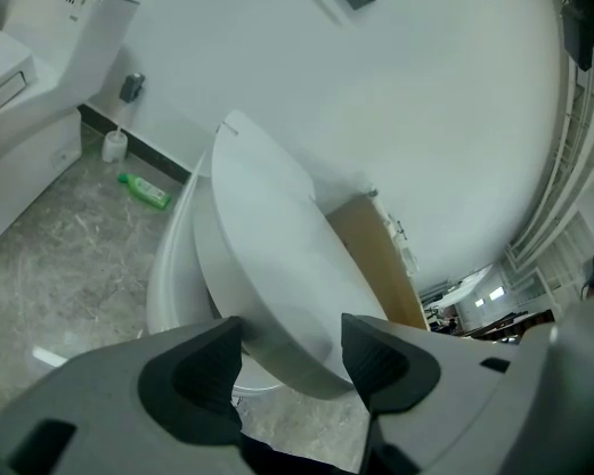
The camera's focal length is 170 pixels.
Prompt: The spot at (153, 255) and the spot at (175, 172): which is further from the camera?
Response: Of the spot at (153, 255) and the spot at (175, 172), the camera is farther from the spot at (175, 172).

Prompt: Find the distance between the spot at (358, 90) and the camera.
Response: In camera coordinates, the spot at (358, 90) has a depth of 50.5 cm.

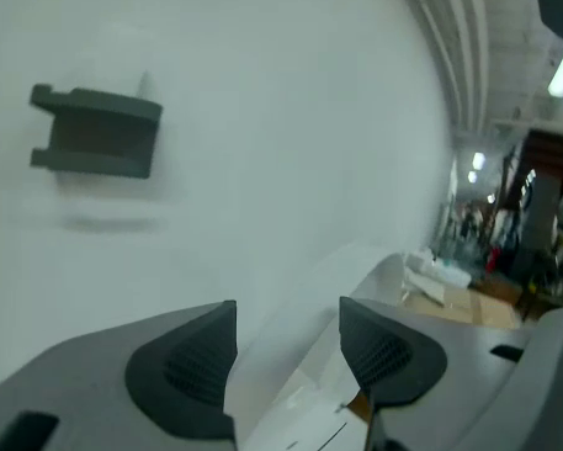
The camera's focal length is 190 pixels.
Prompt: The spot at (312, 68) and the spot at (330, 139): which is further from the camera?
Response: Of the spot at (312, 68) and the spot at (330, 139), the camera is farther from the spot at (330, 139).

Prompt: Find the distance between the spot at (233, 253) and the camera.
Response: In camera coordinates, the spot at (233, 253) has a depth of 40.2 cm.

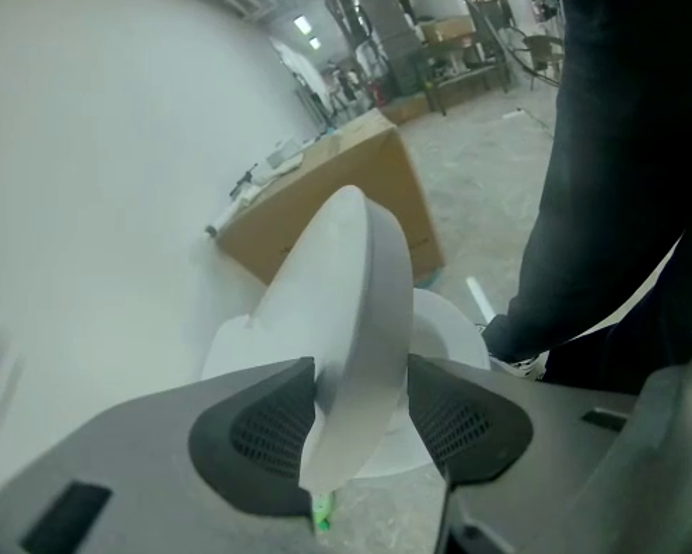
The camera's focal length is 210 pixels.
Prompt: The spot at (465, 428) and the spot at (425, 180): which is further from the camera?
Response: Of the spot at (465, 428) and the spot at (425, 180), the camera is farther from the spot at (425, 180).

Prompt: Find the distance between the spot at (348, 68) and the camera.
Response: In camera coordinates, the spot at (348, 68) has a depth of 285.0 cm.

